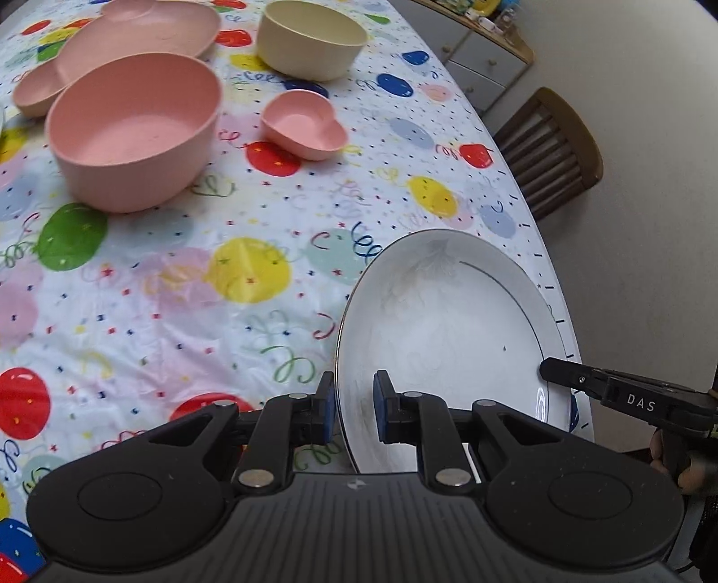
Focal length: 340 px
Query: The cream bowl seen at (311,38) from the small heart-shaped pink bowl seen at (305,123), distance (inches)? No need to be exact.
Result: 3 inches
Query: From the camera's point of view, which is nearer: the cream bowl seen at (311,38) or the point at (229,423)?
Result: The point at (229,423)
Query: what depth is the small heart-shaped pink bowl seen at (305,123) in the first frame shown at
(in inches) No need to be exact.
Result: 10 inches
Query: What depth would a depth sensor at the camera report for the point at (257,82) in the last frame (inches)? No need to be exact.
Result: 10 inches
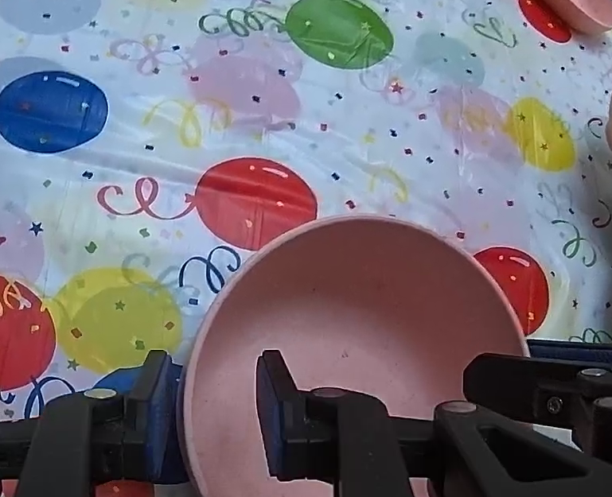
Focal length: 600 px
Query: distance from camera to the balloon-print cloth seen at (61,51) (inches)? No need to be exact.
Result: 9 inches
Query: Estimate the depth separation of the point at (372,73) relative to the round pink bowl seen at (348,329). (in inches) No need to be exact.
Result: 3 inches
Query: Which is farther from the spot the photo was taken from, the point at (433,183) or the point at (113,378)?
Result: The point at (433,183)
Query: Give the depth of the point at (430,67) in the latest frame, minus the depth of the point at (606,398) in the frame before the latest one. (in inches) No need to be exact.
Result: 5 inches
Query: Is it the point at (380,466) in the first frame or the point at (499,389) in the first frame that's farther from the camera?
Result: The point at (499,389) in the first frame
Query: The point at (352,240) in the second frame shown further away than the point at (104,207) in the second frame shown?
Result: No
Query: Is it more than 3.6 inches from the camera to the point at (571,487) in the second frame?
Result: No
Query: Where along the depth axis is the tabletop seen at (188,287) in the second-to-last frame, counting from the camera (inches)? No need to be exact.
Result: 7 inches
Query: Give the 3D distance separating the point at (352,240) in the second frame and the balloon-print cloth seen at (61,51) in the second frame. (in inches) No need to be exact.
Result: 6 inches
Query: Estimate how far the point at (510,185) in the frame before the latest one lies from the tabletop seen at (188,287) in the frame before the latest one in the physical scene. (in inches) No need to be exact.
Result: 14 inches
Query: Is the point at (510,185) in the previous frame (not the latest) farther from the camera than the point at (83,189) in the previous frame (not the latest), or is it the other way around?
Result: The point at (510,185) in the previous frame (not the latest)
